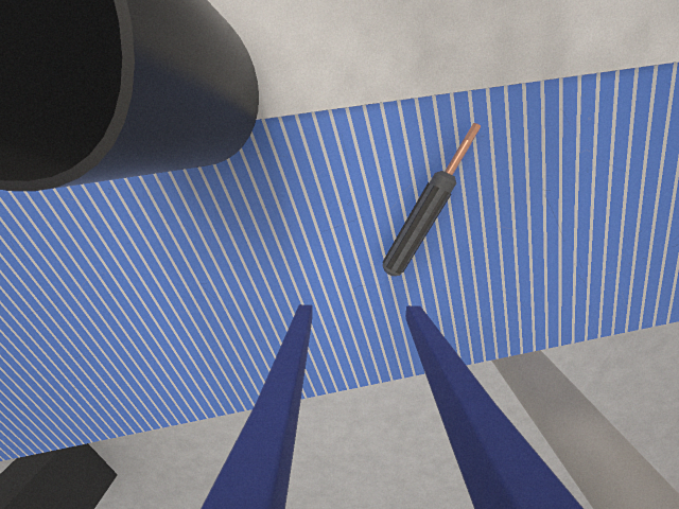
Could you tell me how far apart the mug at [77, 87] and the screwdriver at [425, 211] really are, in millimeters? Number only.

202

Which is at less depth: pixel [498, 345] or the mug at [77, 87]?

mug at [77, 87]

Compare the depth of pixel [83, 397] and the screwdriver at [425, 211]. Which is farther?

pixel [83, 397]

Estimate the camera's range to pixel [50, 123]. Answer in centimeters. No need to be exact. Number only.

12

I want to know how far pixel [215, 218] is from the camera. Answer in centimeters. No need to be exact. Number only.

19

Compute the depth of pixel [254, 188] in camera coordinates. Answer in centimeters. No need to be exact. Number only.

19

